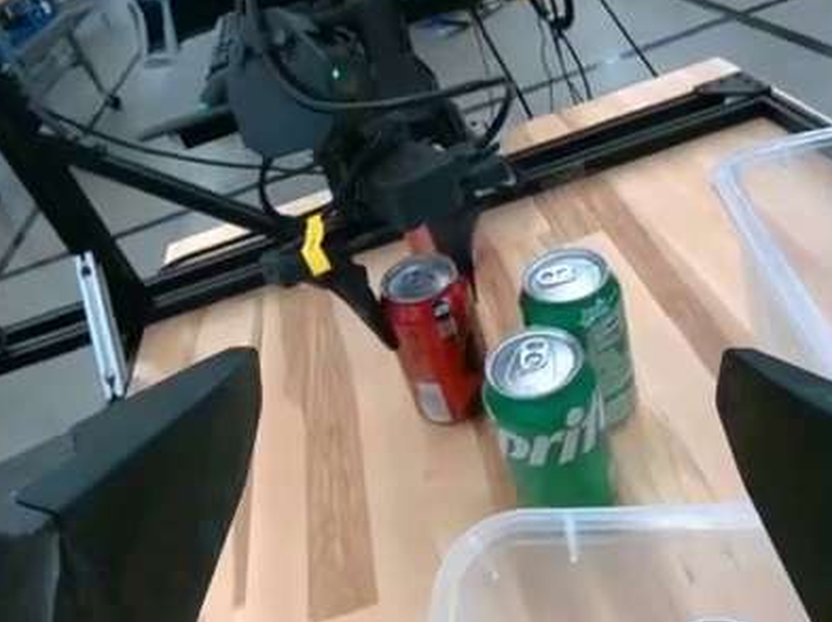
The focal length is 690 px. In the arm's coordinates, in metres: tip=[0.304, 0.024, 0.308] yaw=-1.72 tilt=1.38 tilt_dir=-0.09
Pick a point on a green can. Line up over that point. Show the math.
Green can: at (545, 403)
Spot straight below the gripper: below the image
Gap right in the image ≈ -0.003 m
Gap up in the image ≈ 0.187 m
Image right, in the arm's axes = (cos(yaw), sin(yaw)) = (cos(-1.72), sin(-1.72)) = (-0.149, -0.989)
Image up, in the arm's axes = (-sin(yaw), cos(yaw)) = (0.989, -0.149)
Move = gap right × image right + gap up × image up = -0.003 × (-0.149, -0.989) + 0.187 × (0.989, -0.149) = (0.185, -0.025) m
Target = tip + move = (0.304, 0.024) + (0.185, -0.025) = (0.489, -0.001) m
Distance to move = √(0.185² + (-0.025)²) = 0.187 m
Lined up already (within 0.02 m)? 0.187 ≥ 0.02, so no
